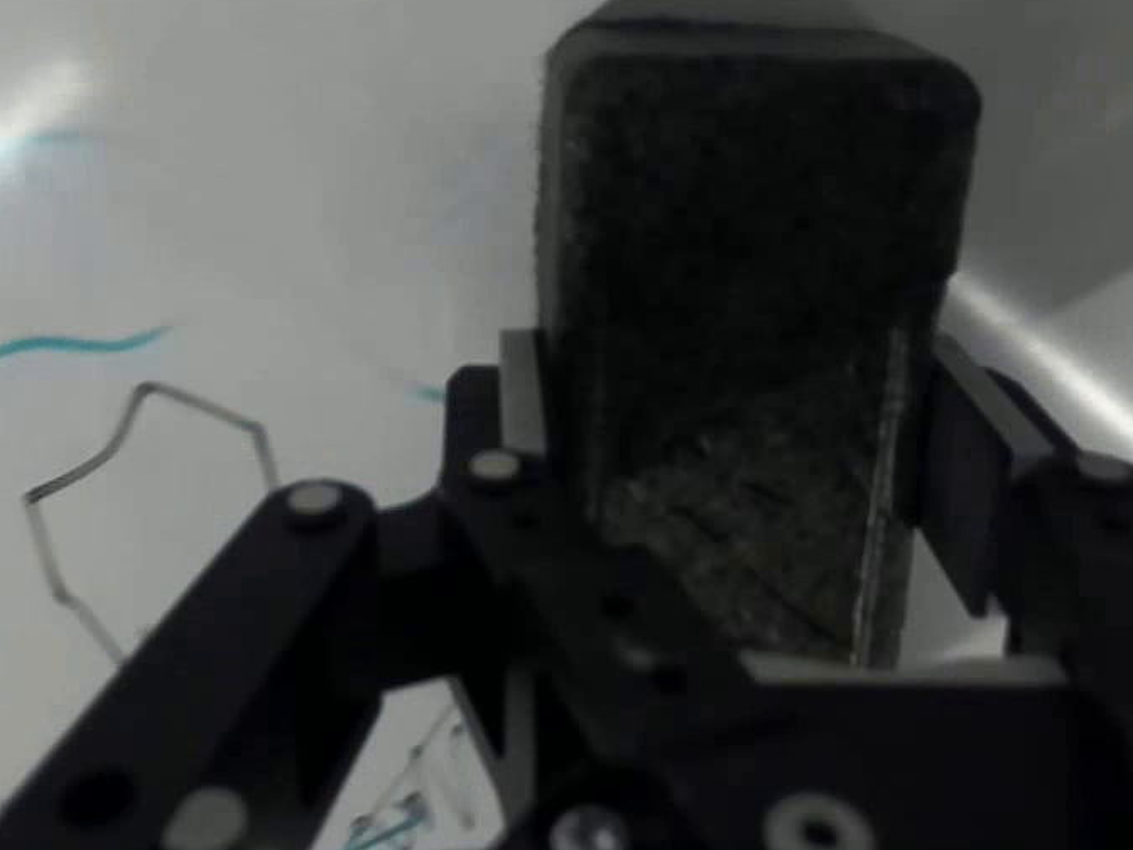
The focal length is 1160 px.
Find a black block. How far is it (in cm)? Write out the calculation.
Location: (757, 234)
Edges: (542, 300), (926, 355)
Span in pixels = sqrt((926 - 542)**2 + (355 - 300)**2) = 388 px
Real span ~ 4.8 cm
Distance from the camera = focal length * real span / span in pixels = 1160 * 4.8 / 388 = 14.4 cm
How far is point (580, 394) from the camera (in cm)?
14.3
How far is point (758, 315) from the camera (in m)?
0.140
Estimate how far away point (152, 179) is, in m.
0.159
